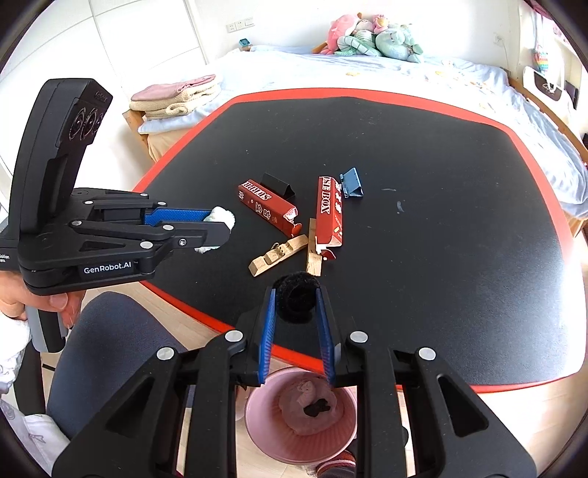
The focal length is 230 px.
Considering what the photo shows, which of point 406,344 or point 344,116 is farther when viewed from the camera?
point 344,116

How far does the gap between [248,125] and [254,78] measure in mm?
635

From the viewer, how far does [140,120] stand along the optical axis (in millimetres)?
765

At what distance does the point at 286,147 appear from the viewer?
303 millimetres

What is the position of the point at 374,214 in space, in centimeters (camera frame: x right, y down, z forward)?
(7.8, -2.4, 20.9)

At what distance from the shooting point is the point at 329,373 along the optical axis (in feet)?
0.225

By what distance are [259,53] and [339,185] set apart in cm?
135.8

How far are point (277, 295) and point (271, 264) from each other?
0.233 feet

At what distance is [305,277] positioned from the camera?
0.130 meters

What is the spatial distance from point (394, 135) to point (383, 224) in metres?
0.175

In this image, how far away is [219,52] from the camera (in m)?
1.362

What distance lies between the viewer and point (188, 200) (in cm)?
27.7

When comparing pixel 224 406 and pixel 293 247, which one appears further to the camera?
pixel 293 247

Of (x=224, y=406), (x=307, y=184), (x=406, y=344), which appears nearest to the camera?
(x=224, y=406)

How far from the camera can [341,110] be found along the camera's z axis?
353mm

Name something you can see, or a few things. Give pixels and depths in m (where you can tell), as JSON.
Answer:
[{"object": "grey chair seat", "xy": [110, 349]}, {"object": "black fuzzy ball", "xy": [297, 296], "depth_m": 0.122}, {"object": "pink bin", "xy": [301, 416], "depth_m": 0.440}]

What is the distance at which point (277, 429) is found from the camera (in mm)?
377

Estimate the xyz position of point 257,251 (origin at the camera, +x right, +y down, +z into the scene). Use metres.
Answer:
(-0.034, 0.012, 0.209)
